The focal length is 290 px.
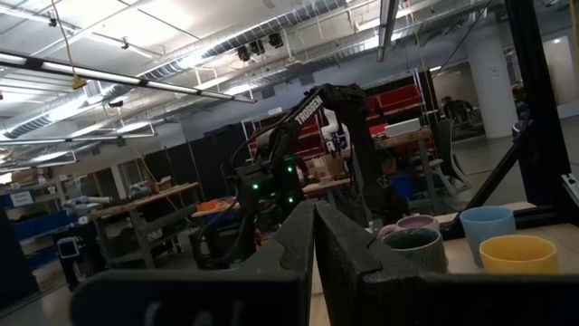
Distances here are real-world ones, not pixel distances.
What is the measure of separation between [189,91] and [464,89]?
4398 millimetres

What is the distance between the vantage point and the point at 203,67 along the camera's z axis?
486.2 centimetres

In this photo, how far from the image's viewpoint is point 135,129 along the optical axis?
16.753 feet

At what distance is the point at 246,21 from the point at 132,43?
1.473m

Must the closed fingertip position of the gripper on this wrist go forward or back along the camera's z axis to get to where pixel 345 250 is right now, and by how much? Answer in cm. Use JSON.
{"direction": "back", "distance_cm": 3.9}

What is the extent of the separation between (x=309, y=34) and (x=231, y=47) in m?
1.418

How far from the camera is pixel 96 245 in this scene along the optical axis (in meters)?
3.453

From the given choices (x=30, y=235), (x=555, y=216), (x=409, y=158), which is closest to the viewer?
(x=555, y=216)

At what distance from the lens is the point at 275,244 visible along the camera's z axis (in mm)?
72

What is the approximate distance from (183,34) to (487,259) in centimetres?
423.4

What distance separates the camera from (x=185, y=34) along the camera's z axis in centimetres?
383.6

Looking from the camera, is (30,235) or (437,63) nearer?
(30,235)

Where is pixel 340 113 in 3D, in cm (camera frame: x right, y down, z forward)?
(12.1, -12.8, 72.3)

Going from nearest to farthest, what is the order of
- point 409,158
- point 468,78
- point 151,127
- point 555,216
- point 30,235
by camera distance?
point 555,216
point 409,158
point 30,235
point 468,78
point 151,127

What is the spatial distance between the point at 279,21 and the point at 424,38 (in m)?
2.541

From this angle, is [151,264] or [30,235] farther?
[30,235]

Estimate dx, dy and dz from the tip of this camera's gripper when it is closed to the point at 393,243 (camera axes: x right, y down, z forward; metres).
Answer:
(0.181, 0.127, 0.441)

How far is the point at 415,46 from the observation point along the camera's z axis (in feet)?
15.745

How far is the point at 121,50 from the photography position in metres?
3.758

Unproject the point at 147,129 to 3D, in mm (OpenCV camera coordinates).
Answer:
(-2542, -648, 5173)

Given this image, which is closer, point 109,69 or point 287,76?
point 109,69

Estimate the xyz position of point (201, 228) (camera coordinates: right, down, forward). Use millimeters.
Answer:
(-998, 697, 3243)

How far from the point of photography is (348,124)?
723mm

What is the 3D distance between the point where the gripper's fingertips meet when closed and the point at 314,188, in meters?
2.840

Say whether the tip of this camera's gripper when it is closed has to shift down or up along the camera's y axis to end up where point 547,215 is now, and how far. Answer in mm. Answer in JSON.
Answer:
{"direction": "down", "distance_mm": 94}

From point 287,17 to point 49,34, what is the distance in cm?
268.9

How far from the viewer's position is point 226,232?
3.016 metres
